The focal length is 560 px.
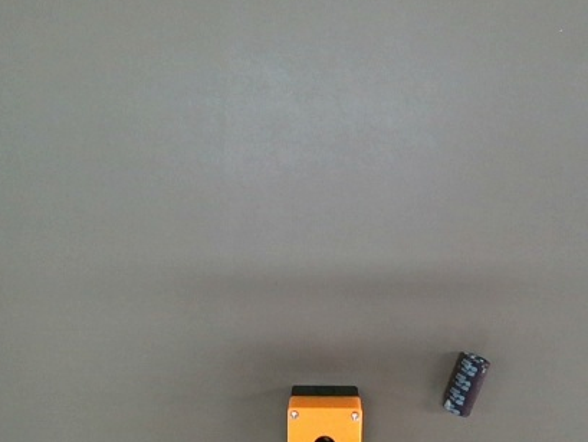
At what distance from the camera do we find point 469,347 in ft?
1.86

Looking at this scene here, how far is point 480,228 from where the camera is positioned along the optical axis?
556 millimetres

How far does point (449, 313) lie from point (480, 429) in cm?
13.5

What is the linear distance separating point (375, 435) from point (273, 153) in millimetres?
316

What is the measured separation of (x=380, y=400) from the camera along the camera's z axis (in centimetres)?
57.5

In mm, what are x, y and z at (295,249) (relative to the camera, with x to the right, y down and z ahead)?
(2, 30, 569)

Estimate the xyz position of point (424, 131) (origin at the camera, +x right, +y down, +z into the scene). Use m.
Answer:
(0.131, -0.088, 0.554)

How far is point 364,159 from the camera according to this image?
55.9 cm

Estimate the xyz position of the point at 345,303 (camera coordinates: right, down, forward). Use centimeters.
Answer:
(5.4, 8.5, 57.0)

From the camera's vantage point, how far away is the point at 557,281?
55.5 centimetres

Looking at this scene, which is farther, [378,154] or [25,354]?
[25,354]

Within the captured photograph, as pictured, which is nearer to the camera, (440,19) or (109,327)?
(440,19)

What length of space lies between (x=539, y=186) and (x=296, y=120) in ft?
0.83

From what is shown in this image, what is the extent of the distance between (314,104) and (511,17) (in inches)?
8.23

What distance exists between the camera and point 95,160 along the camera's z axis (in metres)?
0.58

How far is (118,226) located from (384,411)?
1.103 ft

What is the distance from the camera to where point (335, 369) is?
57.6cm

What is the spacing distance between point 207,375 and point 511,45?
453mm

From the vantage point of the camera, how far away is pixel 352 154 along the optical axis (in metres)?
0.56

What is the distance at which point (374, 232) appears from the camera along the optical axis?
0.56 m
